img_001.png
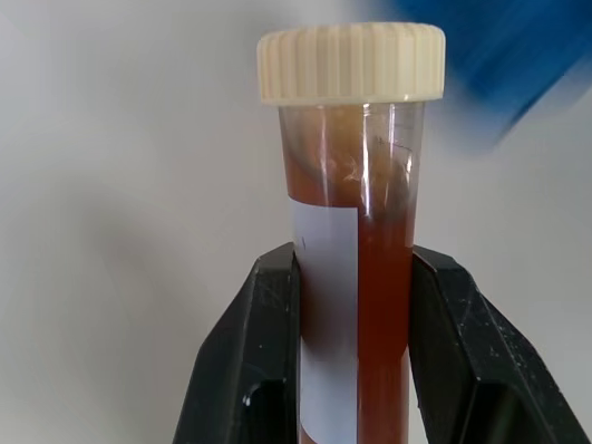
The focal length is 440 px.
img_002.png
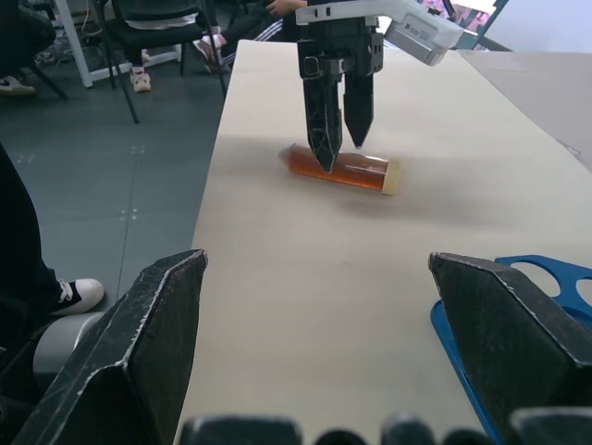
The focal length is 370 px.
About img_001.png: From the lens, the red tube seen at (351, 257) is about seventy-eight millimetres away.
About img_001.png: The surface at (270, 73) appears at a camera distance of seventy-seven millimetres.
